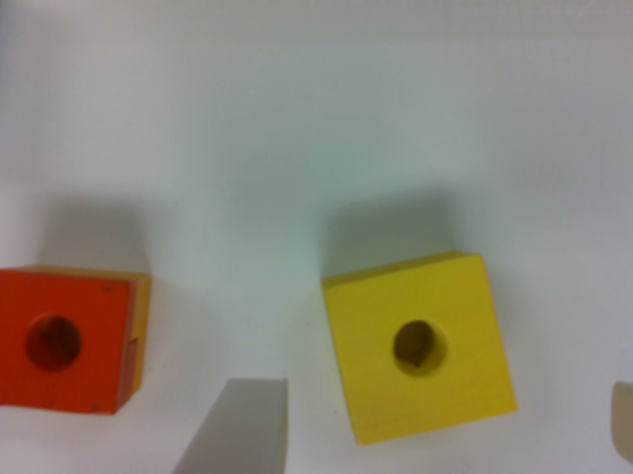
The z-distance from the camera to point 572,20 is twenty-two centimetres.
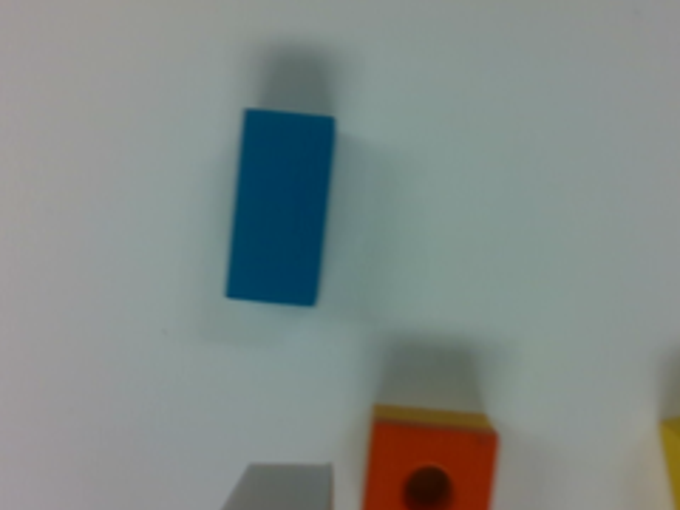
The z-distance from the camera to point 137,403 is thirty centimetres.
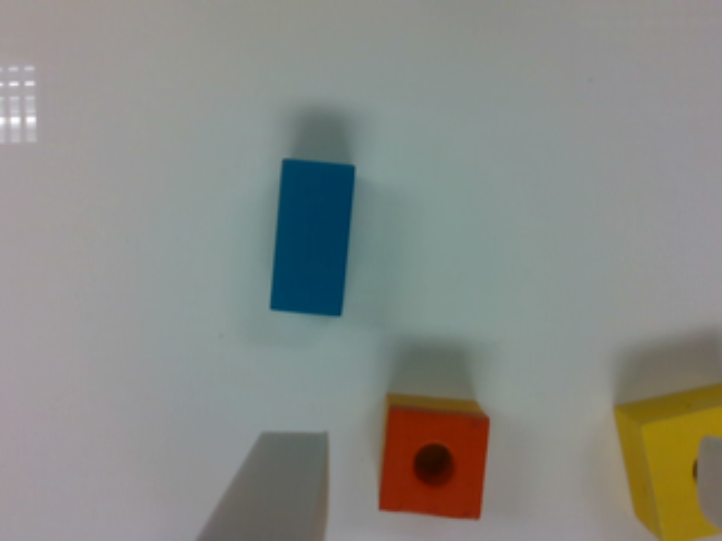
The z-distance from the camera to point 199,355 is thirty centimetres.
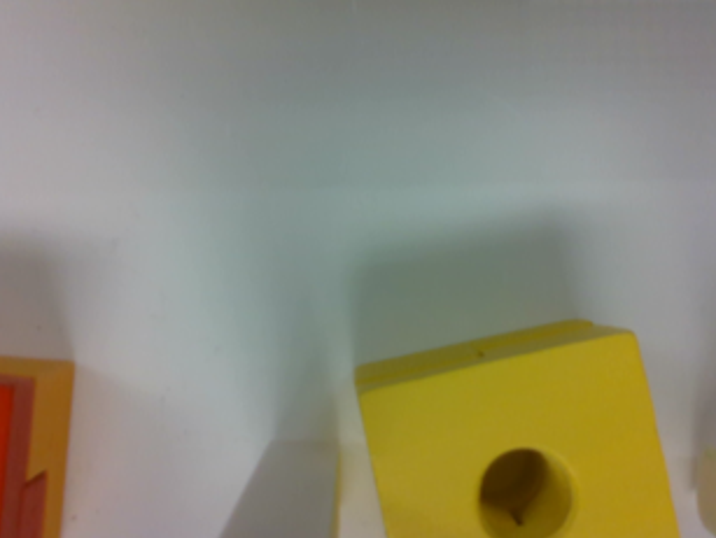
The z-distance from the camera to point 549,131 is sixteen centimetres.
